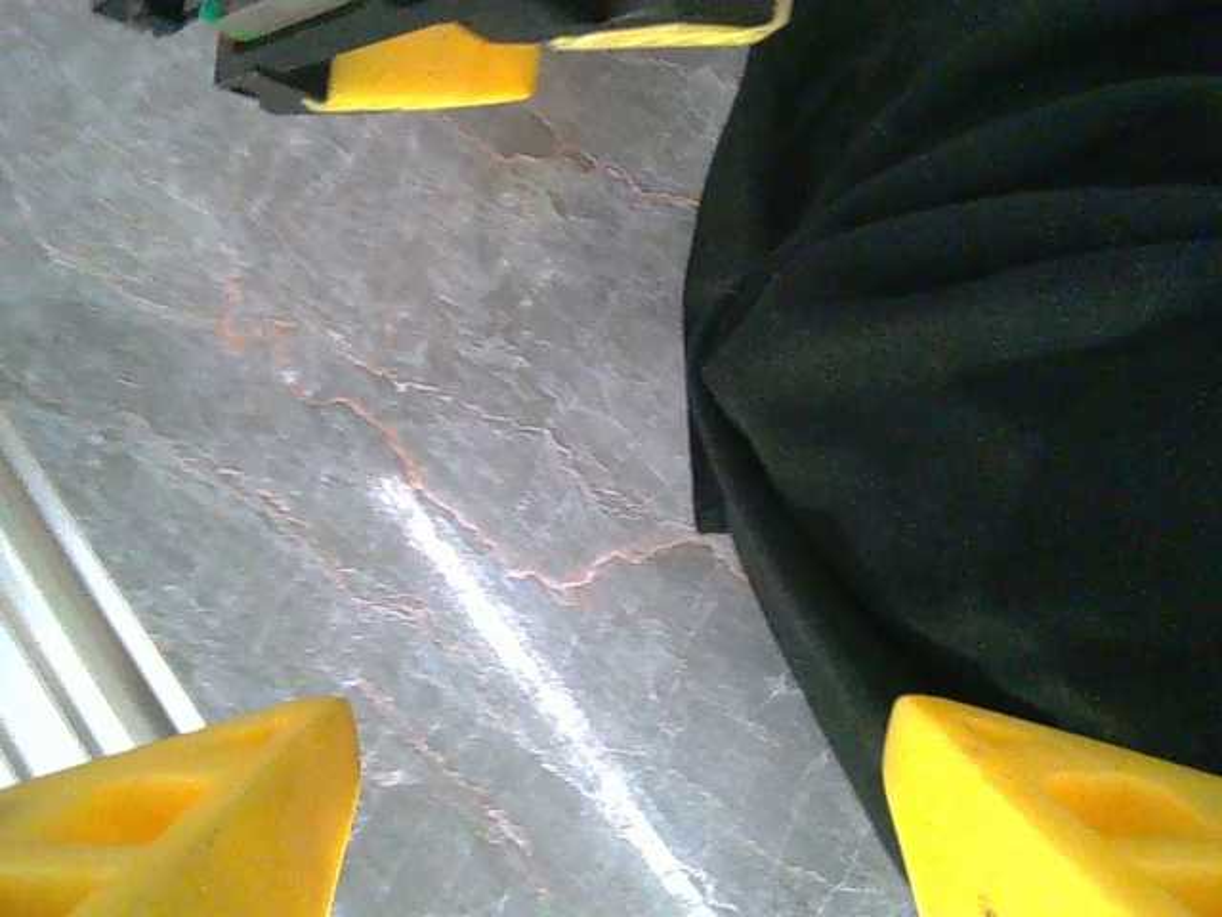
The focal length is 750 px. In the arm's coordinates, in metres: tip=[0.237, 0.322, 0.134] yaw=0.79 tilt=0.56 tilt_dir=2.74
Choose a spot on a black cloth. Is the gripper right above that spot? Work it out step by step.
Black cloth: pixel (951, 310)
Going straight down, the gripper lands at: (715, 604)
Error right in the picture ≈ 0.041 m
Error up in the picture ≈ 0.054 m
Picture right, in the arm's axes = (cos(yaw), sin(yaw)) = (cos(0.79), sin(0.79)) = (0.704, 0.710)
Picture up, in the arm's axes = (-sin(yaw), cos(yaw)) = (-0.710, 0.704)
Move = error right · picture right + error up · picture up = 0.041 · (0.704, 0.710) + 0.054 · (-0.710, 0.704) = (-0.009, 0.067) m
New position = tip + move = (0.237, 0.322) + (-0.009, 0.067) = (0.228, 0.389) m
Length of the move = √((-0.009)² + 0.067²) = 0.068 m
Lined up (within 0.02 m)? 0.068 ≥ 0.02, so no
